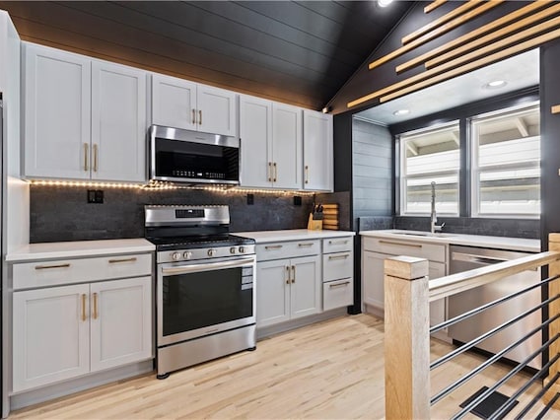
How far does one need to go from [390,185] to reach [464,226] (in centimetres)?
103

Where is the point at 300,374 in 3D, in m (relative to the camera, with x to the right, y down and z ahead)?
(0.15, 1.21, 2.24)

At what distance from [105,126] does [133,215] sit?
0.80 metres

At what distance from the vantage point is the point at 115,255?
2.11m

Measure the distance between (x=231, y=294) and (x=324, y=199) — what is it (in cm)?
181

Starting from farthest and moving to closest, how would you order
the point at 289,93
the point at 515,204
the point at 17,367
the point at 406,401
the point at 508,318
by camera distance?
the point at 289,93
the point at 515,204
the point at 508,318
the point at 17,367
the point at 406,401

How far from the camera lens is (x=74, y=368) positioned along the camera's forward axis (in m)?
1.97

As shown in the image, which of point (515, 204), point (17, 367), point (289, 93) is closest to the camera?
point (17, 367)

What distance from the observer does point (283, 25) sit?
282 cm

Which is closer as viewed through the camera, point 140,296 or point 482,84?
point 140,296

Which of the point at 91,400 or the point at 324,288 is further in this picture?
the point at 324,288

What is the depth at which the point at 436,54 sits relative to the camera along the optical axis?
8.58ft

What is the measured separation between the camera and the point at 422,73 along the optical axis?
2.73 metres

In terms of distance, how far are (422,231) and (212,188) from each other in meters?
2.47

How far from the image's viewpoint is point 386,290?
3.23 ft

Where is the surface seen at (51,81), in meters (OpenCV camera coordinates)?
(-1.63, -0.92, 2.18)

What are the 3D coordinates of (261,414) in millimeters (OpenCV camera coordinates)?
(-107, 1215, 1807)

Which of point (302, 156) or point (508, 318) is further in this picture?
point (302, 156)

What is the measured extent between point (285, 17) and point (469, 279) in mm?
2667

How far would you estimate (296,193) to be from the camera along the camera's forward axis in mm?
3825

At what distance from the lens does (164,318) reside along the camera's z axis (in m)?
2.23

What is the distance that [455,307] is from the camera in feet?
8.55

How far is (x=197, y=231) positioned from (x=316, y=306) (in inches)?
56.7
